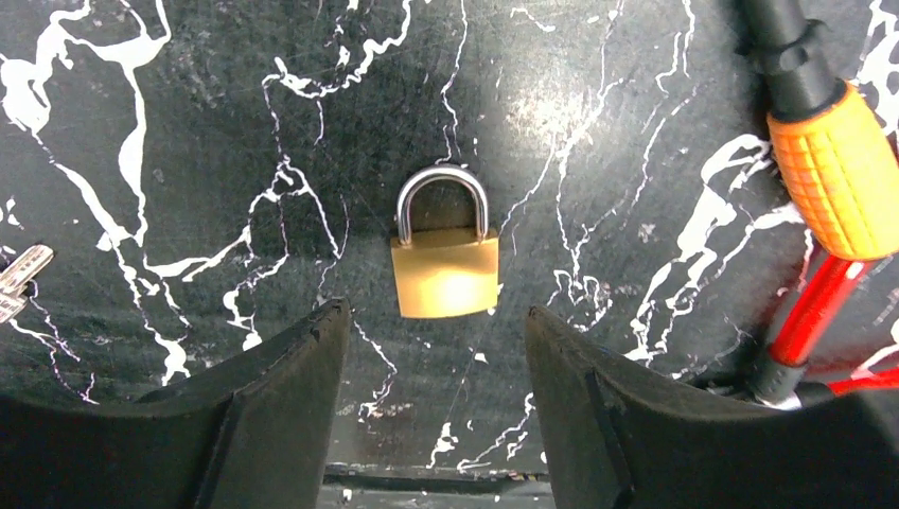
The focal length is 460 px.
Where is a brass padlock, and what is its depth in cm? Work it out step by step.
Pixel: (444, 260)
Endpoints: (444, 164), (444, 316)
Apparent span = 316 - 164 = 152 px
Physical span ≈ 5.5 cm
Distance from the camera = focal length * physical span / apparent span = 460 * 5.5 / 152 = 16.6 cm
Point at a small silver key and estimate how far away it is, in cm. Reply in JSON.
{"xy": [23, 269], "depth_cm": 15.7}
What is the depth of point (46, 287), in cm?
16.5
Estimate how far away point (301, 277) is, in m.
0.171
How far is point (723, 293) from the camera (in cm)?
19.3
